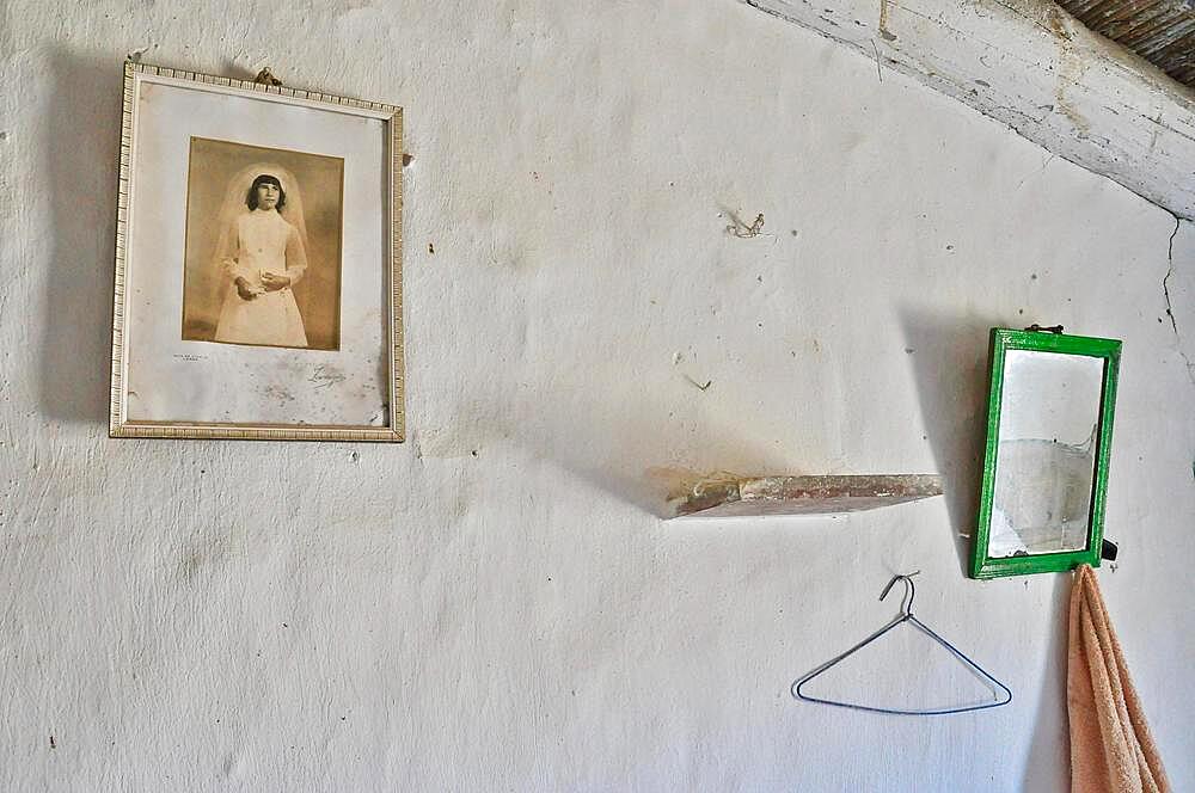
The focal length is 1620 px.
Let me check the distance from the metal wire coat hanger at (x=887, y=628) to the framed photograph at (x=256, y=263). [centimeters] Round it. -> Approx. 135 cm
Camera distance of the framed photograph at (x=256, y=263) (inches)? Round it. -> Approx. 100 in
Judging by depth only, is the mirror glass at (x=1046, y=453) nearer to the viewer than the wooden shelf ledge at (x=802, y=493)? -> No
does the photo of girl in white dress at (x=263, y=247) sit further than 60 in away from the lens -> Yes
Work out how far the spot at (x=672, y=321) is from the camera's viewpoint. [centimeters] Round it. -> Approx. 286 cm
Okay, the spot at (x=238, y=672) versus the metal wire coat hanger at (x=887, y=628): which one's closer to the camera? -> The spot at (x=238, y=672)
